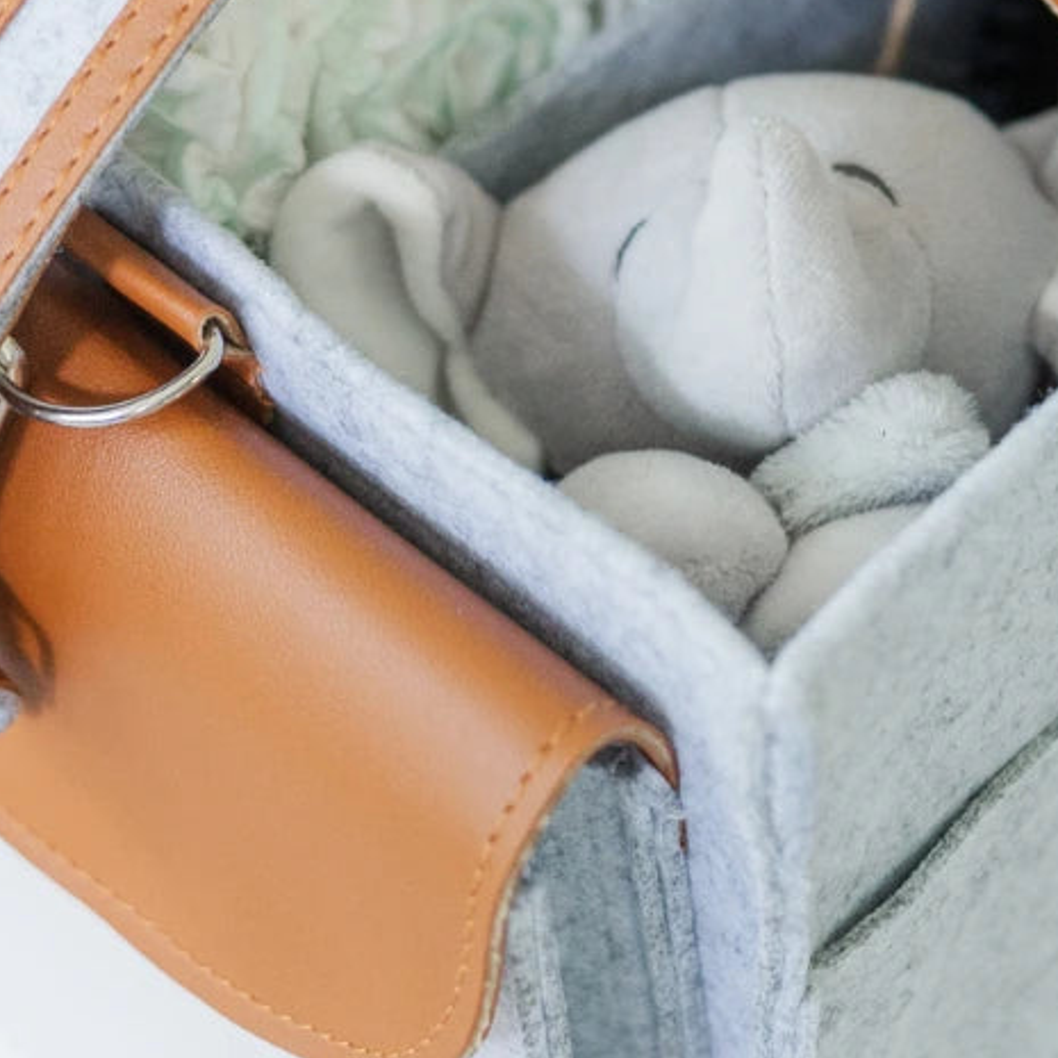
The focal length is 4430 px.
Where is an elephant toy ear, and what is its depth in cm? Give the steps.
Location: (401, 276)
Edges: (328, 158), (526, 465)
Size in pixels = √((526 - 328)² + (465 - 158)²) = 365 px
Physical size ≈ 5.8 cm
Distance from the camera = focal length · physical size / size in pixels = 4430 · 5.8 / 365 = 70.4 cm
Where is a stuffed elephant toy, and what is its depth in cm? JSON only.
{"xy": [763, 308], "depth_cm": 68.4}
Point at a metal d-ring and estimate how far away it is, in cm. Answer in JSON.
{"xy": [121, 406], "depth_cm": 65.0}
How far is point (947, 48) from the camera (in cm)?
82.6
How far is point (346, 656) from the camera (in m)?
0.627
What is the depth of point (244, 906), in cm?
65.4
